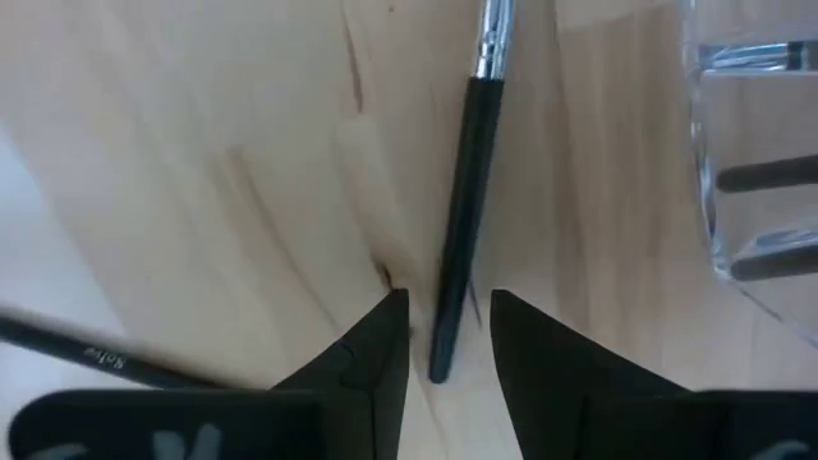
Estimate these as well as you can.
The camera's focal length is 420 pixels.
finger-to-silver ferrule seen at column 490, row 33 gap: 6 cm.
